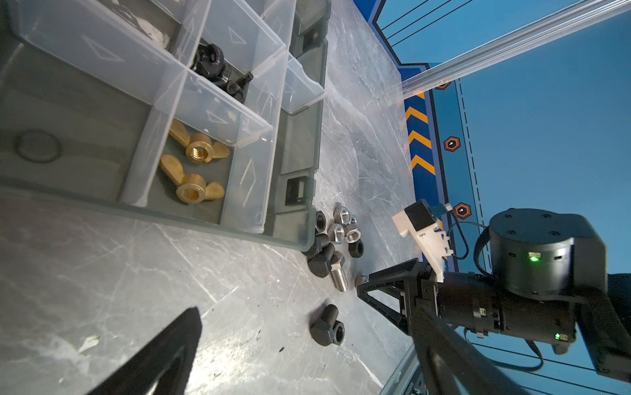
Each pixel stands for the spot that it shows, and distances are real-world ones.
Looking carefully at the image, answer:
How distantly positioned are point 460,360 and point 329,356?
0.24m

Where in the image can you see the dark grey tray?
[171,213]

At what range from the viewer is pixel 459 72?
675 millimetres

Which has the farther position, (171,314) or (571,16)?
(571,16)

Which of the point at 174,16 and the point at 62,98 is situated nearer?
the point at 62,98

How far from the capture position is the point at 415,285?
259mm

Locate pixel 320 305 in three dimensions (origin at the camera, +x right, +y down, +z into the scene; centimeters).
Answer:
(1.5, 12.8, 27.0)

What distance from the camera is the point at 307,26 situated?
0.947 ft

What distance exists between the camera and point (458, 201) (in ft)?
2.20

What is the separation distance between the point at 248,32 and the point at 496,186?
2.411ft

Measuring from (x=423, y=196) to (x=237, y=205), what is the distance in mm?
706

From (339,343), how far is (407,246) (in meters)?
0.35

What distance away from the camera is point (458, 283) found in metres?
0.26

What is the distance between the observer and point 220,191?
17.7 centimetres

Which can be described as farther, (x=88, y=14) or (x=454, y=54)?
(x=454, y=54)

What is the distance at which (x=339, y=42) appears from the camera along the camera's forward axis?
40.3cm

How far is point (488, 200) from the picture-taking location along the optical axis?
62.9 centimetres

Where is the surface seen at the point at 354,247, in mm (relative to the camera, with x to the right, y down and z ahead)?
(69, 75, 331)
